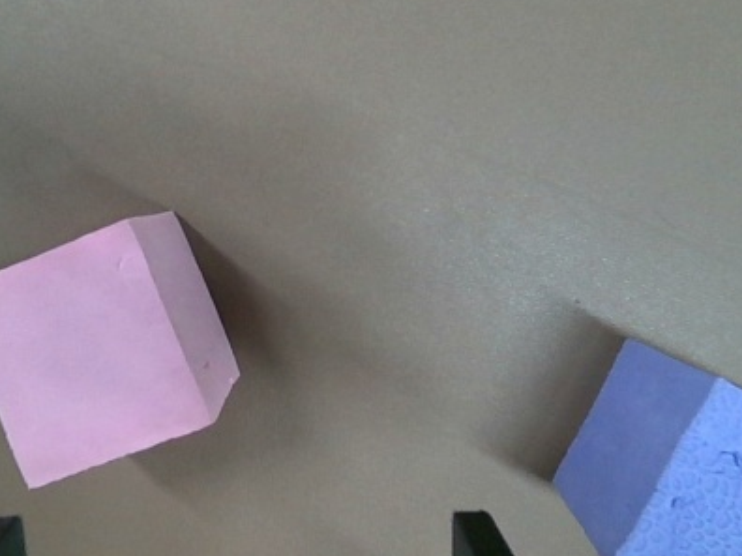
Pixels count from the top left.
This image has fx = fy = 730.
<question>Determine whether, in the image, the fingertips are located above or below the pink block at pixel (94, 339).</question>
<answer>The fingertips appear below the pink block at pixel (94, 339) in the image.</answer>
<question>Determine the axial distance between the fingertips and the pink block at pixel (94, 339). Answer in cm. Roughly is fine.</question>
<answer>Still 4 cm.</answer>
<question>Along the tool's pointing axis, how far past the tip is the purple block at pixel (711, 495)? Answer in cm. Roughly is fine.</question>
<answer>Roughly 3 cm ahead of the tips.</answer>
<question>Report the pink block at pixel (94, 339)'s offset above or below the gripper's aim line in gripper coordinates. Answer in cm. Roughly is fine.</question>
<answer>It's 3 cm up in the gripper's frame.</answer>
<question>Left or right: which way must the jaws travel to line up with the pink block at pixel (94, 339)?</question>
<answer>Left, I think.</answer>
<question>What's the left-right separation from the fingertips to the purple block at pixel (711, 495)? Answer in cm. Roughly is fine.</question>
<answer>Maybe 12 cm to the right.</answer>
